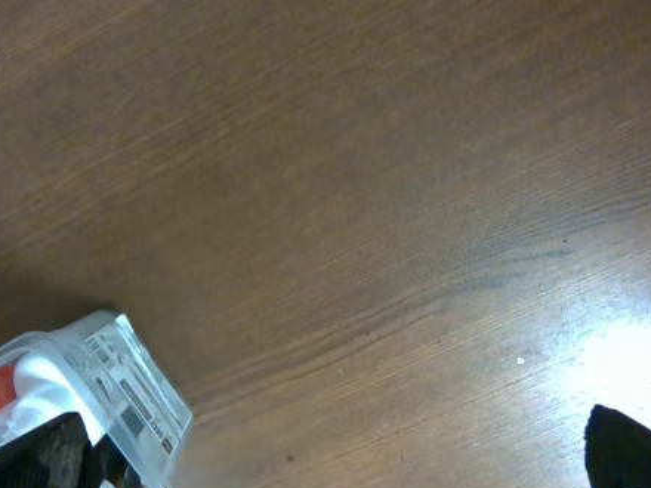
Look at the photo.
Q1. How far do the arm's fingertips sit from the container at x=98, y=379?
1. 4.0 inches 2. 8.4 inches
A1. 2.

